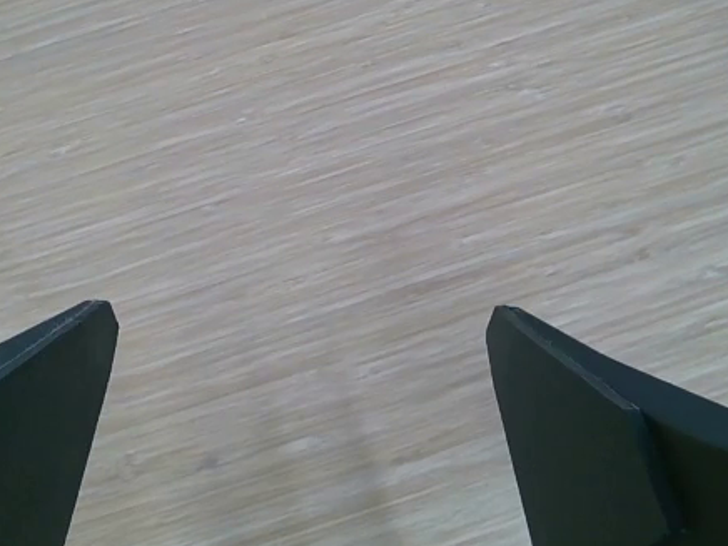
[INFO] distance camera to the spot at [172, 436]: 11.0 inches.
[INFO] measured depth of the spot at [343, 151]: 13.3 inches.
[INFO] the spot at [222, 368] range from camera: 11.5 inches.
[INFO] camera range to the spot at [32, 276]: 12.4 inches.
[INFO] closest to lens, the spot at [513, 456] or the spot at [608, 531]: The spot at [608, 531].
